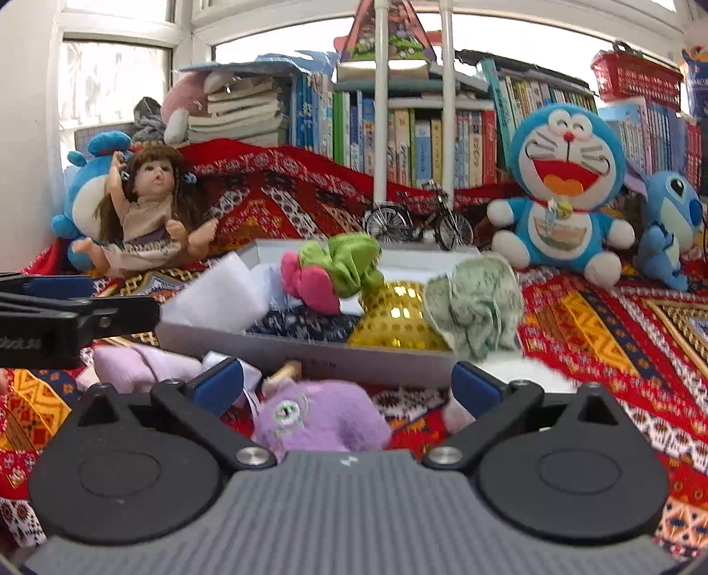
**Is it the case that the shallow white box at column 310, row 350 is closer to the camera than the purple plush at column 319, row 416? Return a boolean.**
False

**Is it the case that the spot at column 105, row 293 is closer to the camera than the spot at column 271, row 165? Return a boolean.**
True

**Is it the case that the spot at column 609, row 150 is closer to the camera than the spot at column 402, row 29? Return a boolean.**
True

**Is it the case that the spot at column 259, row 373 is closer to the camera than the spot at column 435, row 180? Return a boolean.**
True

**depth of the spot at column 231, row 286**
24.5 centimetres

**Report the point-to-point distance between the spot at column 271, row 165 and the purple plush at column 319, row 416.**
44.5 centimetres

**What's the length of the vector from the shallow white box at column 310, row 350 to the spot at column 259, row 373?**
3.9 centimetres

